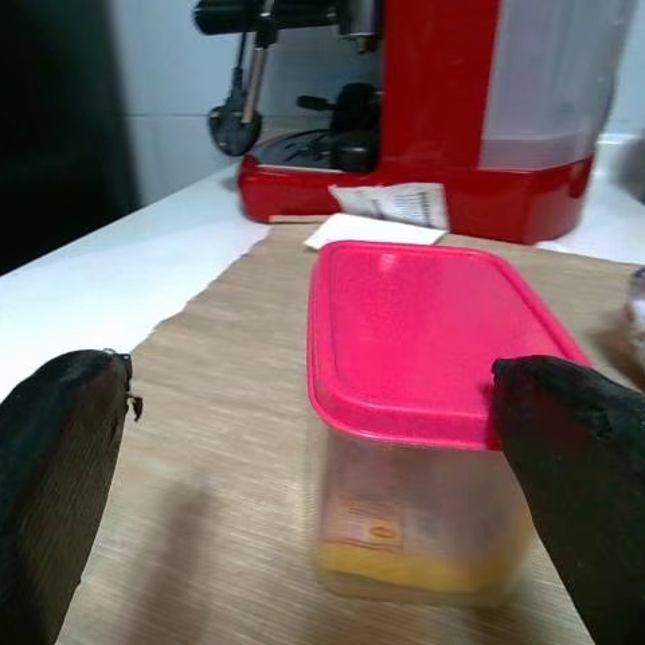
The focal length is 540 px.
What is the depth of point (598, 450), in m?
0.069
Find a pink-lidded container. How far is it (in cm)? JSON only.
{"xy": [422, 520], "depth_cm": 12.5}
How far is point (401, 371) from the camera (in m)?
0.119
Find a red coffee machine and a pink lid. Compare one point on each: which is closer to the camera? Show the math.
Red coffee machine: pixel (487, 113), depth: about 33.1 cm
Pink lid: pixel (410, 325), depth: about 13.8 cm
Comparison: 13.8 < 33.1
Answer: pink lid
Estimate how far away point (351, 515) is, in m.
0.131
